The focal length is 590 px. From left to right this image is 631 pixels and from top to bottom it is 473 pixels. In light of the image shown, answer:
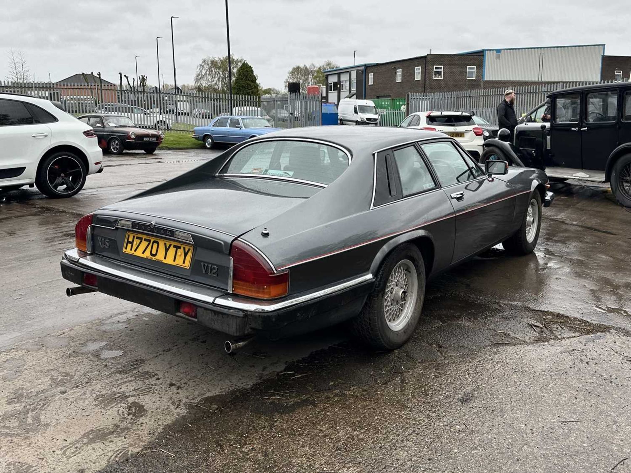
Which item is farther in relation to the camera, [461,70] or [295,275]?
[461,70]

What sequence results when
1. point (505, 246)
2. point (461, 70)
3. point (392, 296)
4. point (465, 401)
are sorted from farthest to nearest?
1. point (461, 70)
2. point (505, 246)
3. point (392, 296)
4. point (465, 401)

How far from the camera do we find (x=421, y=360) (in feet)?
12.4

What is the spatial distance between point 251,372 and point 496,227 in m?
2.82

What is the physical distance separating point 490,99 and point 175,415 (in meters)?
23.4

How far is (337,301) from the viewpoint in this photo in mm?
3365

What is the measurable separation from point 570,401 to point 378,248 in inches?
53.8

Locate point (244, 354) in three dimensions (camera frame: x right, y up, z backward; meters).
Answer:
(-0.47, -0.77, -3.87)

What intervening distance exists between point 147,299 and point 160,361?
0.54m

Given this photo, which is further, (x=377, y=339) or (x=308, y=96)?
(x=308, y=96)

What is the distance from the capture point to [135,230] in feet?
11.8

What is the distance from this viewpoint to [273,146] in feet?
14.7

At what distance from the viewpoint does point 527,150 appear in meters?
11.4

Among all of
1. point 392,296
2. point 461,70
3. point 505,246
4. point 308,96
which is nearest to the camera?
point 392,296

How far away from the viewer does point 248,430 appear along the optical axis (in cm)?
296

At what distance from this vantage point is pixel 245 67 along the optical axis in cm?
6359

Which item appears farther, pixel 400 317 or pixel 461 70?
pixel 461 70

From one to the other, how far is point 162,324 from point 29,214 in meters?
5.47

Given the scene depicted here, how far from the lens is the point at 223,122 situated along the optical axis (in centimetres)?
2419

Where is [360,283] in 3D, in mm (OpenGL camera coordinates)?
(266, -276, -3486)

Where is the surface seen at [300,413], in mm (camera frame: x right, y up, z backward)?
(-81, -935, -3129)

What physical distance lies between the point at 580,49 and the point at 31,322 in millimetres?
52556

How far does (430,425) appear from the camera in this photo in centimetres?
302
